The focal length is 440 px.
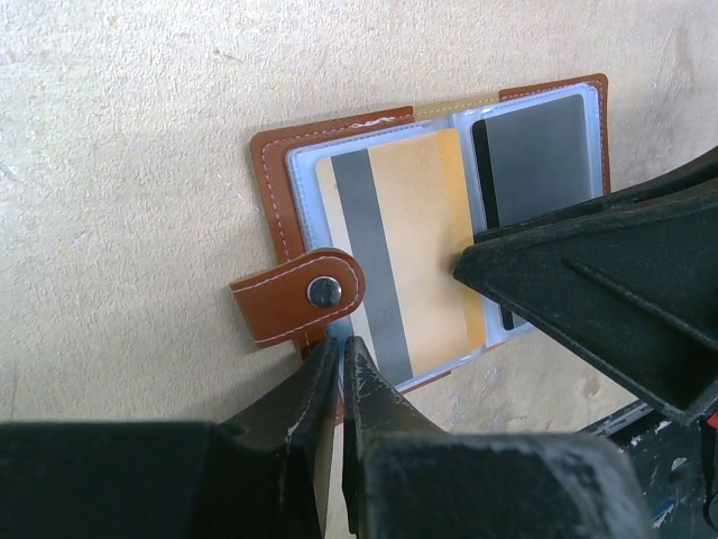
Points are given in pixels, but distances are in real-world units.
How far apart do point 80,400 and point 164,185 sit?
6.5 cm

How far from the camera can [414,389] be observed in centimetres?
17.1

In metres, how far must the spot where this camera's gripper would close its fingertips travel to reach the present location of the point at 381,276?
0.028

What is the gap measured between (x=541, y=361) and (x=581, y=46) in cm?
14.3

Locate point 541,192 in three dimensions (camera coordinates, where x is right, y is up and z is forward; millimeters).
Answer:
(70, 32, 173)

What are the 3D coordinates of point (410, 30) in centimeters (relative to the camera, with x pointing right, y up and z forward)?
(1.6, 8.3, 14.9)

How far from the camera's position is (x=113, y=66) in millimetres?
112

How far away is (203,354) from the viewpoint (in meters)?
0.135

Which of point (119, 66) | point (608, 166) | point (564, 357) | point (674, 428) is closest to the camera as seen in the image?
point (119, 66)

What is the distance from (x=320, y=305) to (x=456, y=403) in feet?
0.290

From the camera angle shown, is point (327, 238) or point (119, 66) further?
point (327, 238)

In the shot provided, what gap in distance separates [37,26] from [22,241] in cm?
5.2

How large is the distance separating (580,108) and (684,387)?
0.368ft

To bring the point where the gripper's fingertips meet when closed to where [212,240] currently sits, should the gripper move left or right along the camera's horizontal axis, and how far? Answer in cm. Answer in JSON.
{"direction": "left", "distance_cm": 3.7}

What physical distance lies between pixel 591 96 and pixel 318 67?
0.389 ft

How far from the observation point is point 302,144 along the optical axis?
13.2 cm

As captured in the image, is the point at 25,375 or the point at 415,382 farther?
the point at 415,382

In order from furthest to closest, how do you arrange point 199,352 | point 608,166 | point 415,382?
point 608,166
point 415,382
point 199,352

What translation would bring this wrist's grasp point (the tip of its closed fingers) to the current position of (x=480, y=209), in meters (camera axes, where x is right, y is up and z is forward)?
(0.051, 0.049, 0.014)

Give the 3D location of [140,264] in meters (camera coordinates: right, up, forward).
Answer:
(-0.063, 0.003, 0.123)

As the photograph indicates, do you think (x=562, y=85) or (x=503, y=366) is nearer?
(x=562, y=85)

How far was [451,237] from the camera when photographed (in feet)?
0.514

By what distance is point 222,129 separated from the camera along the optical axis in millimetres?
127

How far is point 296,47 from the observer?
0.435ft

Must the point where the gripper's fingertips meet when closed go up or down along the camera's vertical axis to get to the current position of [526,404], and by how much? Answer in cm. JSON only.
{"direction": "down", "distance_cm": 3.9}

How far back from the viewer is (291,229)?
13.5 centimetres

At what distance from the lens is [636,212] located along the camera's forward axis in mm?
121
